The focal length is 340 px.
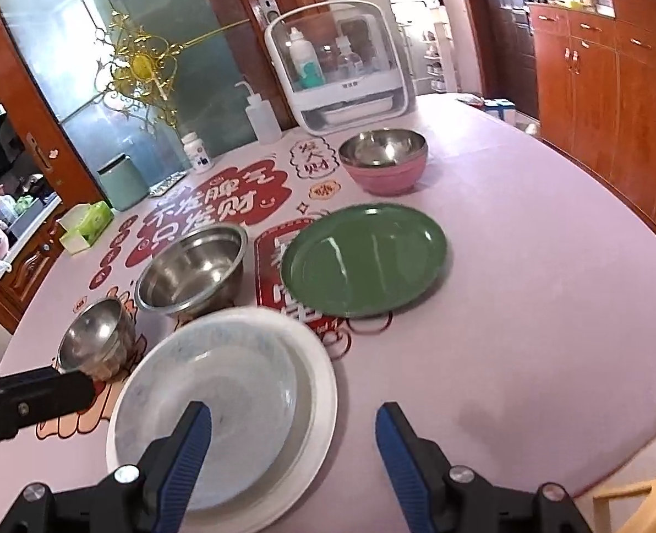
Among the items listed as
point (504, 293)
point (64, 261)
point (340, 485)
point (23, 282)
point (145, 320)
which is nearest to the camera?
point (340, 485)

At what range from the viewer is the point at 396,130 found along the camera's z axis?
0.47m

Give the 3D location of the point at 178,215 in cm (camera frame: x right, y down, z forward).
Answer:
(-29.0, -10.8, 61.3)

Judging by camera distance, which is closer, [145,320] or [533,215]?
[533,215]

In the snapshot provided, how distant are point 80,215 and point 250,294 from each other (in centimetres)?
65.9

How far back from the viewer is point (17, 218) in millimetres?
1250

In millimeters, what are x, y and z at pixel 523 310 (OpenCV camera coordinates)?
(178, 32, 266)

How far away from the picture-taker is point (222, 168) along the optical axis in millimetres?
745

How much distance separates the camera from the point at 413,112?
71.9cm

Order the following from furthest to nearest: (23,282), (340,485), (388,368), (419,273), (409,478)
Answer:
(23,282)
(419,273)
(388,368)
(340,485)
(409,478)

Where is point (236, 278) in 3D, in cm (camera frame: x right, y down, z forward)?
(-9.9, 1.2, 35.7)

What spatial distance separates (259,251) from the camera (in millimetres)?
434

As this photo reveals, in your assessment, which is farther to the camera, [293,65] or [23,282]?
[23,282]

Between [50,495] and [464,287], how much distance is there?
328 millimetres

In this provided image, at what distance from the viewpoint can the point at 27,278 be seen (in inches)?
46.83

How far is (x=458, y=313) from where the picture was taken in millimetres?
283

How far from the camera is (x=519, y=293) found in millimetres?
281

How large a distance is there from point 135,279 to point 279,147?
438 mm

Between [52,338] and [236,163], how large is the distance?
0.54m

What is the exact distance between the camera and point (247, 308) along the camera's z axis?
0.33 metres

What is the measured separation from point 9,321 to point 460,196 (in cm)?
171.3

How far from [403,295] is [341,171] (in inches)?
12.26
